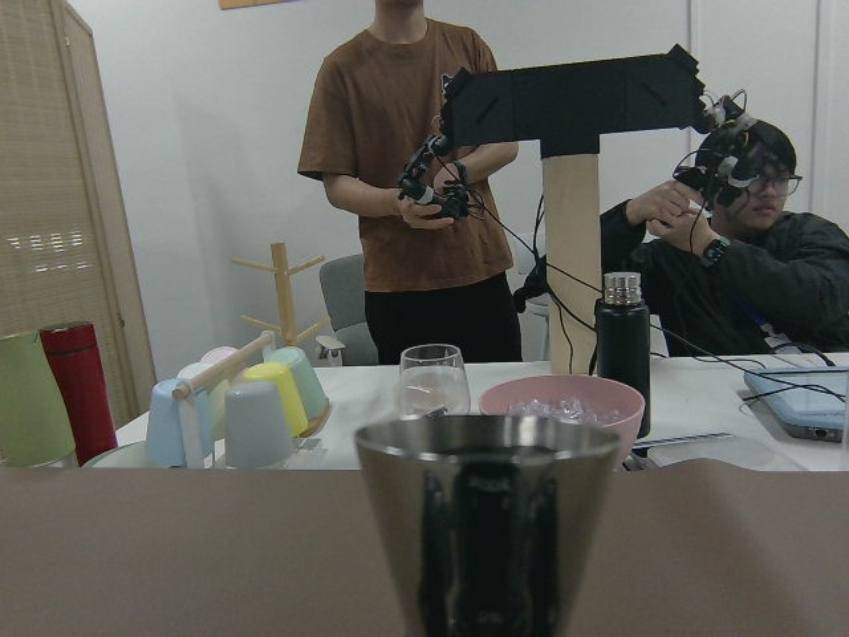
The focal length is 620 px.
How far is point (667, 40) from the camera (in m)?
2.247
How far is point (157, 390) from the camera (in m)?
0.689
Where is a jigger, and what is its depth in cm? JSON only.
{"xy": [487, 500], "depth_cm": 18.7}
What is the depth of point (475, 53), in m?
1.540
